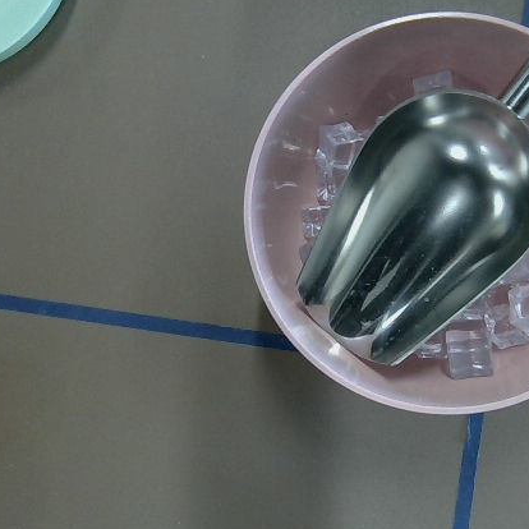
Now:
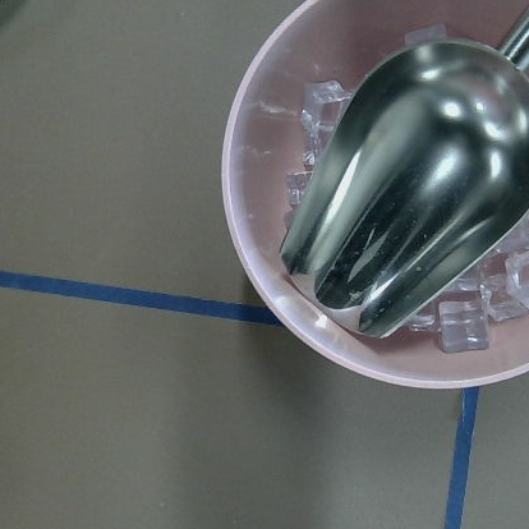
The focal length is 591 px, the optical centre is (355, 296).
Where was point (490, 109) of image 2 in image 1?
[493, 152]
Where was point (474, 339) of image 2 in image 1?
[479, 366]
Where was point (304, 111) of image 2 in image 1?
[319, 151]
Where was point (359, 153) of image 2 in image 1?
[372, 192]
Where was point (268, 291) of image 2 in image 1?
[285, 319]
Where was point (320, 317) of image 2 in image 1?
[333, 345]
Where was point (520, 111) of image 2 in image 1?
[521, 155]
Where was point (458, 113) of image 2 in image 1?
[463, 155]
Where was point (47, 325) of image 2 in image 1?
[72, 350]
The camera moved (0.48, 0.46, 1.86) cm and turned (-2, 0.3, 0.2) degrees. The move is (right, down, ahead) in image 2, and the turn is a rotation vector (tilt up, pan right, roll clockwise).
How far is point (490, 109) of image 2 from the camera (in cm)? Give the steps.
Same point in image 1: (493, 152)
Lens distortion: small
With the camera's turn undone = (493, 152) rotated by (2, -0.3, -0.2) degrees = (490, 130)
Parallax in y = 130 - 109 = 21 px
Pixels from centre = 130 - 296 = -166 px
Depth = (focal length × move down - pixels from centre × move ahead) / parallax = (591 × 0.46 - (-166) × 1.86) / 21 = (271.86 - (-308.76)) / 21 = 580.62 / 21 = 27.6 cm
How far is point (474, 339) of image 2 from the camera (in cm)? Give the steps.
Same point in image 1: (479, 366)
Lens distortion: small
With the camera's turn undone = (479, 366) rotated by (2, -0.3, -0.2) degrees = (476, 345)
Parallax in y = 345 - 339 = 6 px, too small to triangulate
Estimated depth ≈ 31.8 cm
